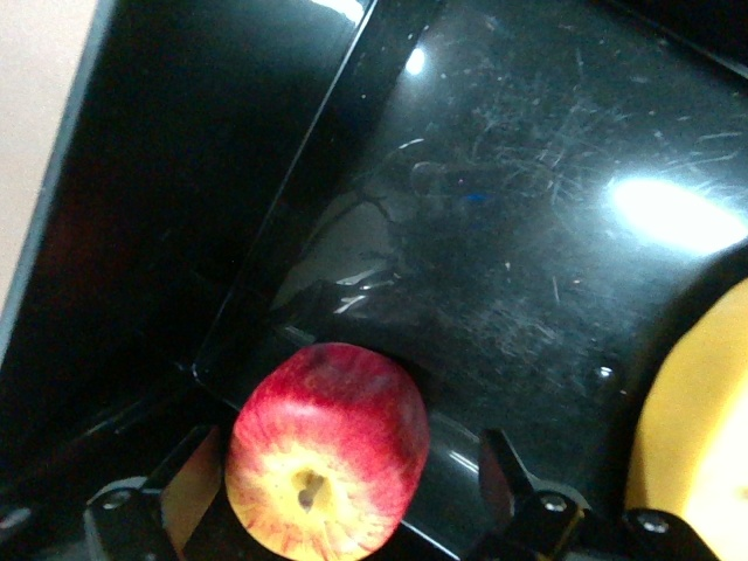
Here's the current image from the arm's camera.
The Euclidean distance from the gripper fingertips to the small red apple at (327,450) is 3 cm.
